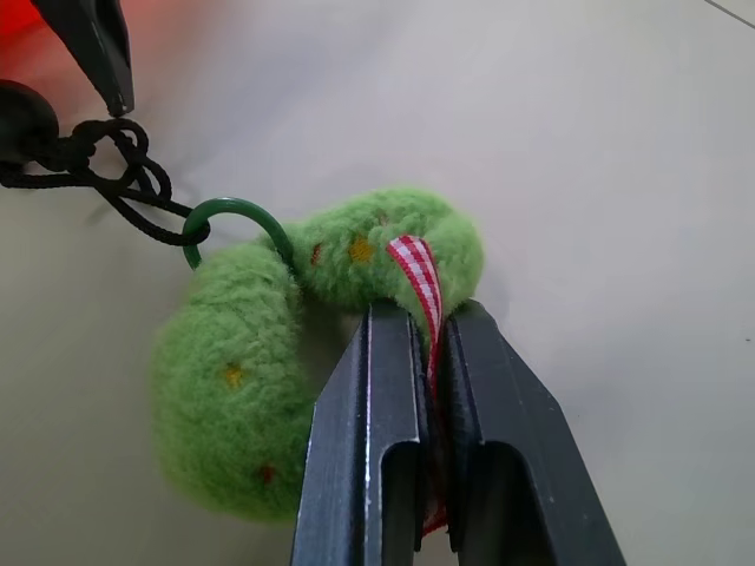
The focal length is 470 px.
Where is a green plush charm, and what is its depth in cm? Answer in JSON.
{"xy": [234, 394], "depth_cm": 7.7}
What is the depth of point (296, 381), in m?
0.081
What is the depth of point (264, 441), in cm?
7.6
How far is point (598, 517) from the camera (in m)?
0.054
